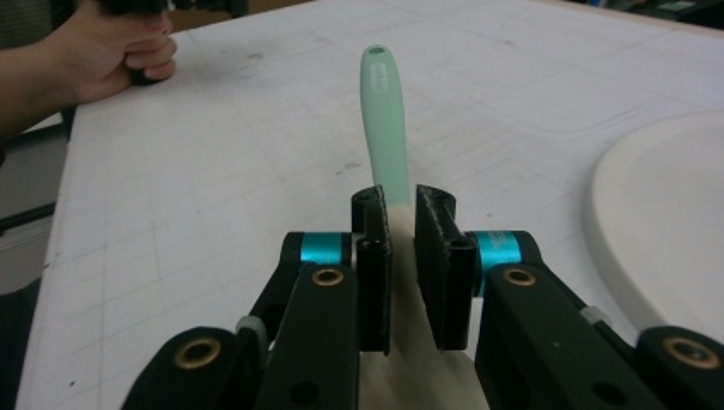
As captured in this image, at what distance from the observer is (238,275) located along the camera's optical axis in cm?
16.5

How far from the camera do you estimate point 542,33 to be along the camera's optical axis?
36.3cm

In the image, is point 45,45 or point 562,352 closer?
point 562,352

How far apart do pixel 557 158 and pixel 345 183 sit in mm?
119

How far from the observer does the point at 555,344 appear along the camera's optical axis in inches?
2.06

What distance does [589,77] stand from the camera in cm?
27.8

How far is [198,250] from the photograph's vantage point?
18.0 centimetres

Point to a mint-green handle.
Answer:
(383, 110)

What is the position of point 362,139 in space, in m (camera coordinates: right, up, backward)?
(0.000, 0.042, -0.242)

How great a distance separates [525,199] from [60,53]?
379 mm

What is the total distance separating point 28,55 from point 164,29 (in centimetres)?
11.3

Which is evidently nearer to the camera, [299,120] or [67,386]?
[67,386]

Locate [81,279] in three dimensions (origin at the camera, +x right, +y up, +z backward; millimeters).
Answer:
(-132, -35, -172)

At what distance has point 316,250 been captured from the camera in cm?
8.3

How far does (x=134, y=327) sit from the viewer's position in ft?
0.49

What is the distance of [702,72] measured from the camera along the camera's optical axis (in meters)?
0.27

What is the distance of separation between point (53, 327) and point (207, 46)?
378mm

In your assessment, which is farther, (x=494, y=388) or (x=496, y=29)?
(x=496, y=29)
